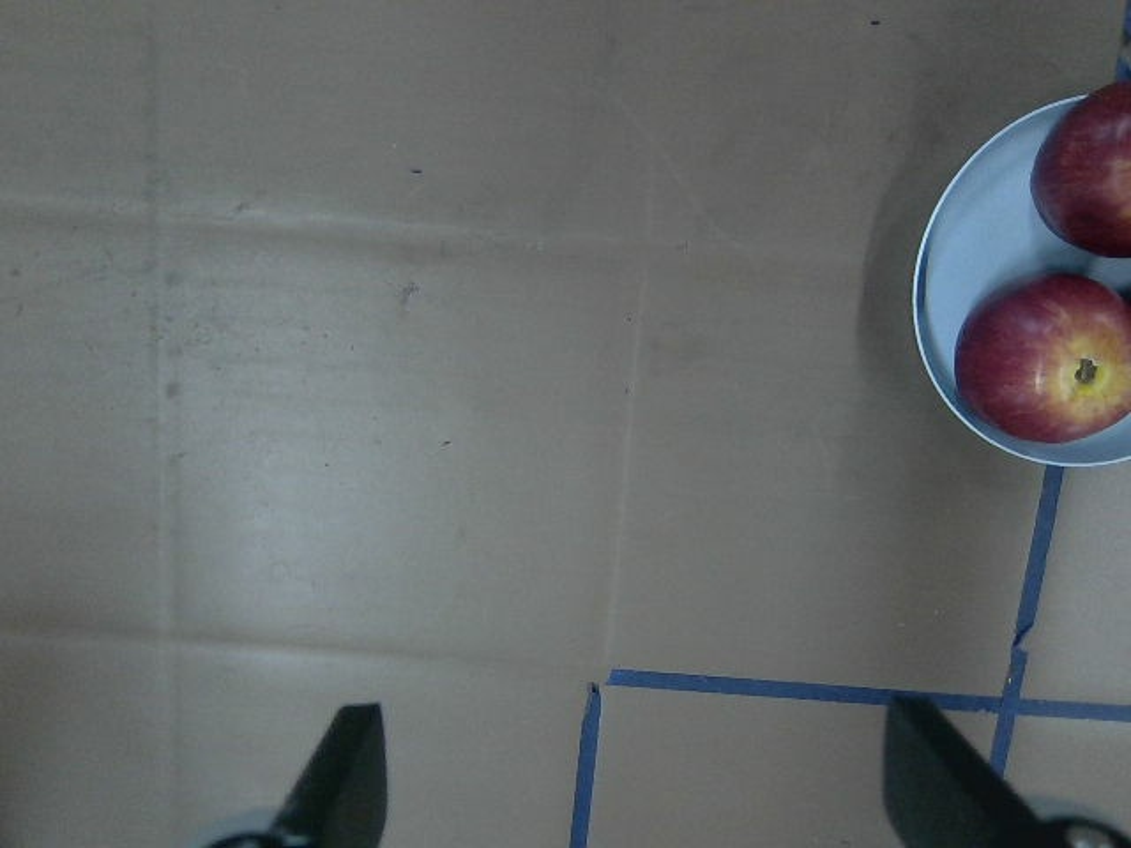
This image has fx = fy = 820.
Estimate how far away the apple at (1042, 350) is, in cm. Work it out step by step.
Physical size ≈ 7.7 cm
Edges: (1042, 274), (1042, 440)
Apparent size = 440 − 274 = 166 px
Depth = focal length × physical size ÷ apparent size = 820 × 7.7 ÷ 166 = 38.0 cm
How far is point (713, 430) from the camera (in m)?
0.44
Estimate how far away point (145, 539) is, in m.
0.45
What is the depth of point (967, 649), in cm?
46.1
